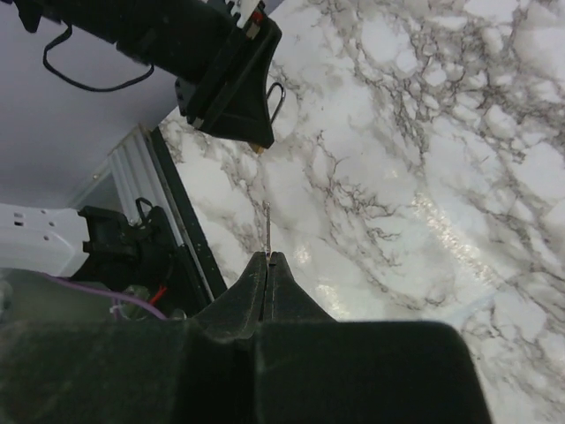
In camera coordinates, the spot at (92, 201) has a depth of 25.8in.
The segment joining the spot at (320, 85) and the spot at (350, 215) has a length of 7.6in.
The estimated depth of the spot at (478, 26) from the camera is 15.3in.
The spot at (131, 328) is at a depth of 1.4in.
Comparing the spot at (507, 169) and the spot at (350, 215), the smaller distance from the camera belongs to the spot at (507, 169).
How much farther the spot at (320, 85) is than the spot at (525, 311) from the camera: 6.8in.
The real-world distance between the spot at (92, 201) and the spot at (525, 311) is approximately 27.1in.
